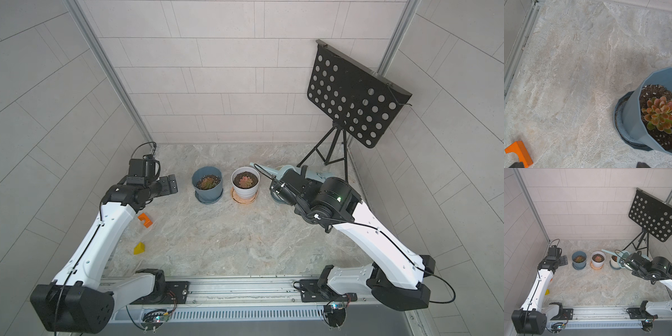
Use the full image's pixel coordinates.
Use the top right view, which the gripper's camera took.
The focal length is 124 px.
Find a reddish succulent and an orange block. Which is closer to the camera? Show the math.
Reddish succulent: pixel (661, 114), depth ≈ 22.4 cm
Orange block: pixel (520, 152), depth ≈ 26.8 cm
Depths: 22.4 < 26.8
Closer to the camera: reddish succulent
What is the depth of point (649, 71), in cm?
34.9
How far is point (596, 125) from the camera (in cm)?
31.2
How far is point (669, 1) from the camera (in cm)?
39.6
